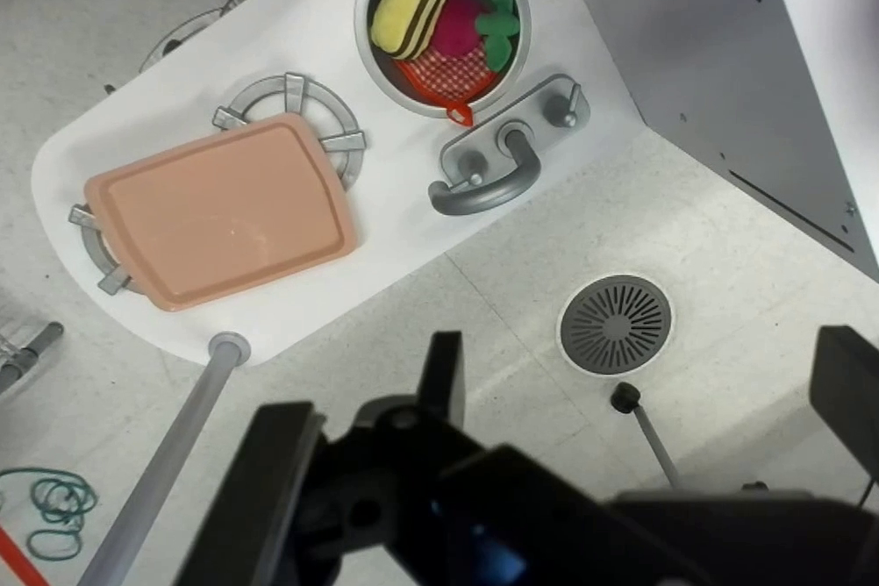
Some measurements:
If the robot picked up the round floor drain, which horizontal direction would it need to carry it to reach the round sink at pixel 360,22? left
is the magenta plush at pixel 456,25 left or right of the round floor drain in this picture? left
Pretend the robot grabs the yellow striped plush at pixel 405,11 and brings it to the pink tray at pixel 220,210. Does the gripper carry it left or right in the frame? left
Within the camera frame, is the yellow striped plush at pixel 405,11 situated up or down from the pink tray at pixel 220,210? up
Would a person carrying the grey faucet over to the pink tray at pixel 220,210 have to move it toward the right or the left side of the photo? left
